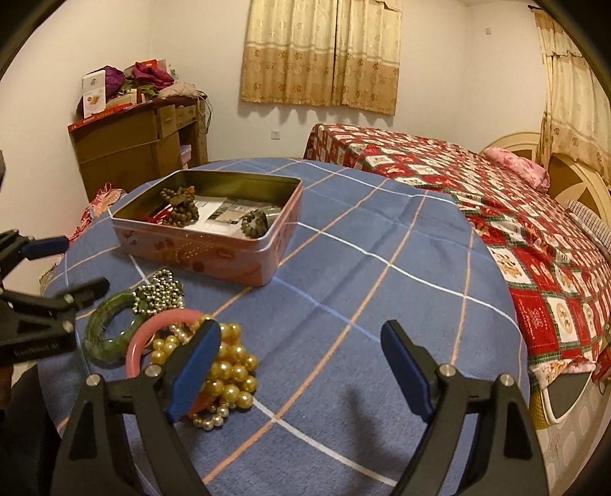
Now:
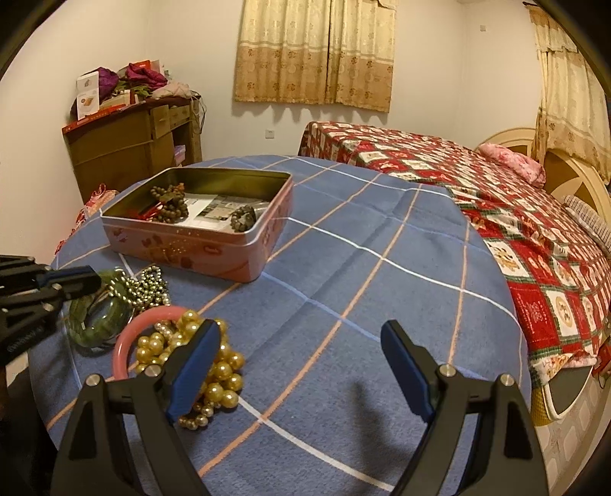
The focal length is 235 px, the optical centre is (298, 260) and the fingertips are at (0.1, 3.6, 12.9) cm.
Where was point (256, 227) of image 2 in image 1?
[268, 234]
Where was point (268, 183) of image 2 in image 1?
[277, 188]
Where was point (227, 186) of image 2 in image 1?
[236, 189]
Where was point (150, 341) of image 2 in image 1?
[165, 344]
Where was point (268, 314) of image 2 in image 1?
[279, 318]
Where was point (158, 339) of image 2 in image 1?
[173, 342]
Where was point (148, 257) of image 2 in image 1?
[160, 259]
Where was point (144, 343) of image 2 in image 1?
[159, 346]
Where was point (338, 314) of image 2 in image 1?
[347, 318]
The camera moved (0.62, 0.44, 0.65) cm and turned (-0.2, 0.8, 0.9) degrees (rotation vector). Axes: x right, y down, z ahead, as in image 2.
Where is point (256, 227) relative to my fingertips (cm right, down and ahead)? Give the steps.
In image 1: (268, 234)
Lens distortion: small
Without the rotation = (268, 234) rotated by (0.2, -0.8, -0.9) degrees = (264, 234)
Parallax in x = 264 − 256 = 8 px, too small to triangulate
Estimated depth ≈ 17.7 cm
Right of the camera = (x − centre x) × depth ÷ focal length = (256 − 298) × 17.7 ÷ 235 = -3.2 cm
Down from the camera = (y − centre y) × depth ÷ focal length = (227 − 260) × 17.7 ÷ 235 = -2.5 cm
From the fingertips = (right, down, depth) − fingertips = (-3.2, -2.5, 17.7) − (0.1, 3.6, 12.9) = (-3.3, -6.1, 4.8) cm
Between the fingers? no
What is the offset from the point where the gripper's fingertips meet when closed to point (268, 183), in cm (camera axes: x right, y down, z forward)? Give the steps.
In image 1: (277, 188)
Lens distortion: small
Without the rotation = (277, 188) rotated by (0.2, -0.8, -0.9) degrees = (273, 187)
Parallax in x = 273 − 268 = 5 px, too small to triangulate
Estimated depth ≈ 29.4 cm
Right of the camera ≈ -3.9 cm
Down from the camera ≈ -10.0 cm
From the fingertips = (right, down, depth) − fingertips = (-3.9, -10.0, 29.4) − (0.1, 3.6, 12.9) = (-4.0, -13.6, 16.5) cm
Between the fingers? no
